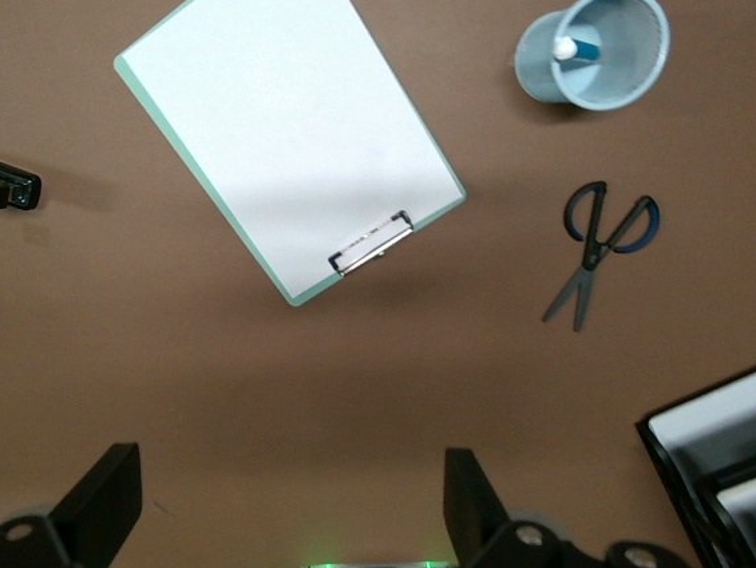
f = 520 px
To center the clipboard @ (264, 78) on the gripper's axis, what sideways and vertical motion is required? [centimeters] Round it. 5 to the left, 21 up
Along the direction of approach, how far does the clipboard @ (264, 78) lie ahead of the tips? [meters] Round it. 0.37
